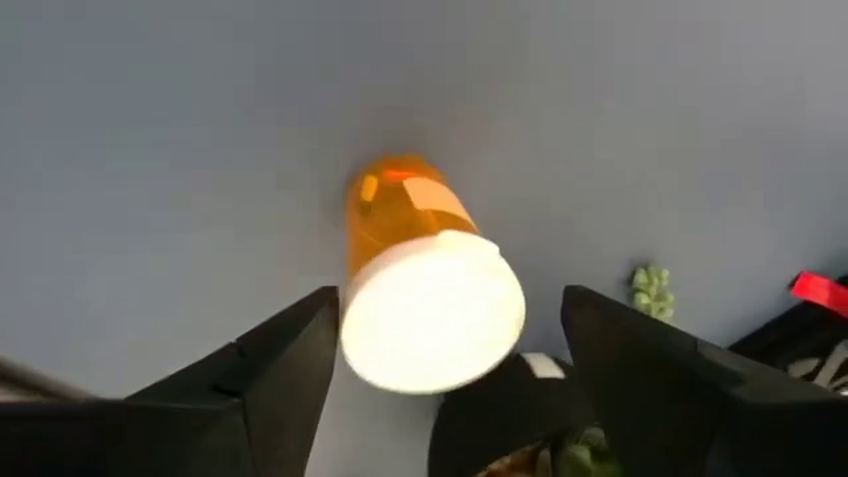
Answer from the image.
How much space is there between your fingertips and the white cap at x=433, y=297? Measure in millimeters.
About 11 millimeters straight-line.
